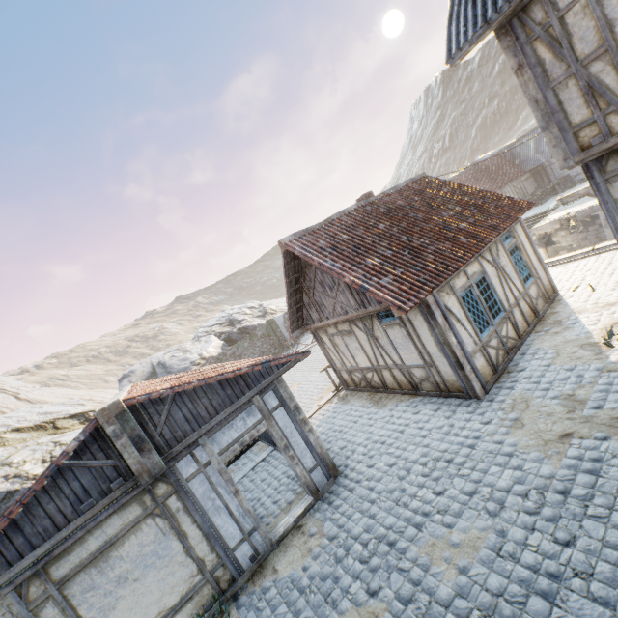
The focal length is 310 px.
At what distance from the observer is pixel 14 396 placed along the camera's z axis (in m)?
38.7

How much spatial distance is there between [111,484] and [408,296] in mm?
6989

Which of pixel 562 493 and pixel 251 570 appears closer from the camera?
pixel 562 493

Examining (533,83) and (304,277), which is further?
(304,277)

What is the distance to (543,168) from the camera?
2830 centimetres

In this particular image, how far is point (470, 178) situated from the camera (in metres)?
29.1

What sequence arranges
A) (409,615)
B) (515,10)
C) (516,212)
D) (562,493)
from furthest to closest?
1. (516,212)
2. (515,10)
3. (562,493)
4. (409,615)

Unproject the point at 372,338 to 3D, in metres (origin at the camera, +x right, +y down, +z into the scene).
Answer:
(1.96, 0.91, 9.59)

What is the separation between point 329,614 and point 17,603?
15.9 ft

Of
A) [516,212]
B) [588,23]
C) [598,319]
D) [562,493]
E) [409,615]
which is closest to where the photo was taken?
[409,615]

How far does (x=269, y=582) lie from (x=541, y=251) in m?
24.0

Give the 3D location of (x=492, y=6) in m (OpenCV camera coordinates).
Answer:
(3.23, -5.32, 5.43)

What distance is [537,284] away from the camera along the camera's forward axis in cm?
984

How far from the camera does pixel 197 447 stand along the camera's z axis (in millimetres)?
6426

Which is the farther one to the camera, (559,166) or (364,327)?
(364,327)

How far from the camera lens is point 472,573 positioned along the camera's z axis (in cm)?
432

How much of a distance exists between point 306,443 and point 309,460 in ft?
1.32

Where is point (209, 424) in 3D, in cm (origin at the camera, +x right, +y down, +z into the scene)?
(-210, 243, 650)

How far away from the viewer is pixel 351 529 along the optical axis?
610cm

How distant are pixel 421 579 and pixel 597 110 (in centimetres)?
822

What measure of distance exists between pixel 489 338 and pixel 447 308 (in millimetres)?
1657

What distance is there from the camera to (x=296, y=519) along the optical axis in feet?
23.1

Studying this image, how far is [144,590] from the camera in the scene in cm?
559
